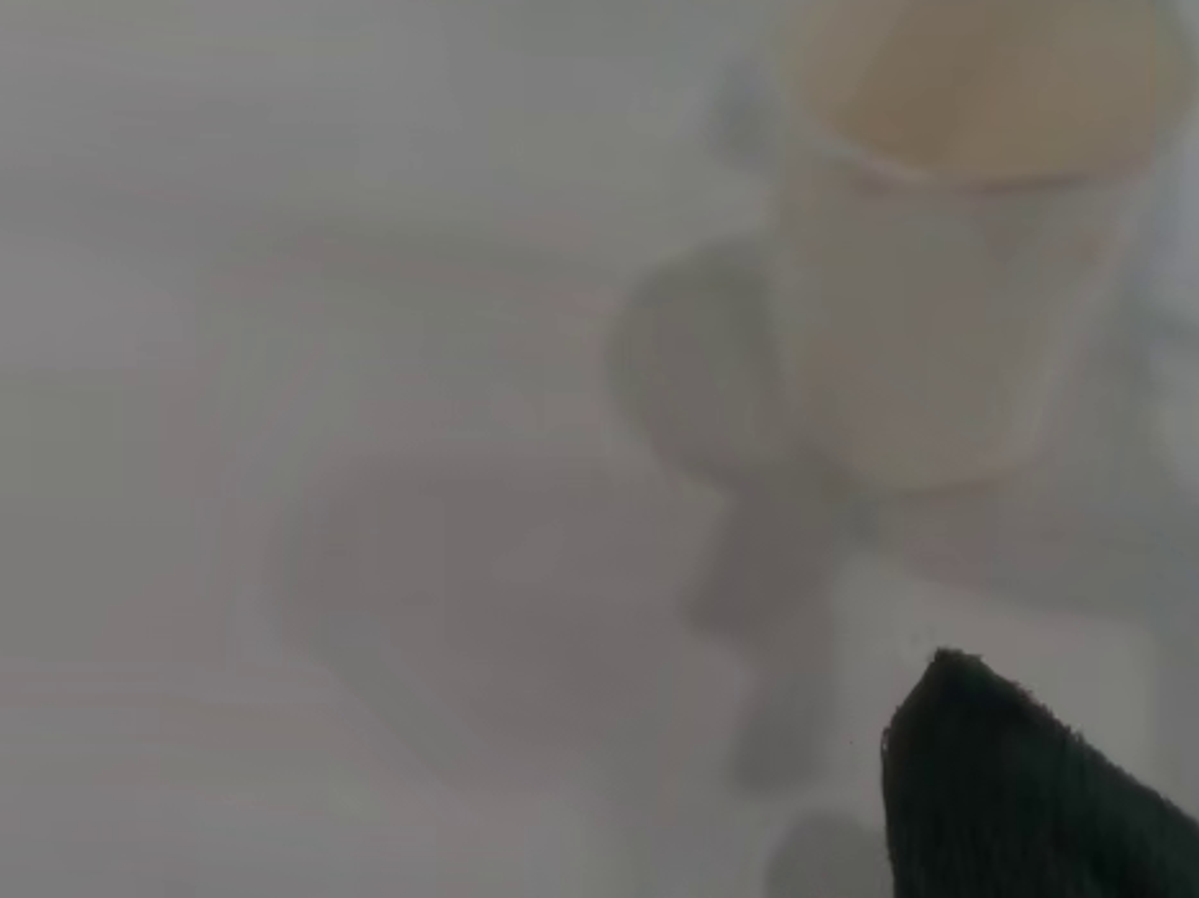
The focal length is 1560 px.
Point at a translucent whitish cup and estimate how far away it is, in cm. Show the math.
Pixel: (982, 93)
Edge pixels: (778, 129), (1111, 277)
Size in the image = sqrt((1111 - 778)^2 + (277 - 129)^2) = 364 px
Physical size ≈ 6.0 cm
Distance = focal length * physical size / size in the image = 1560 * 6.0 / 364 = 25.7 cm
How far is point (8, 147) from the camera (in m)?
0.354
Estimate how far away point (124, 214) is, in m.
0.338
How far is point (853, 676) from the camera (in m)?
0.259
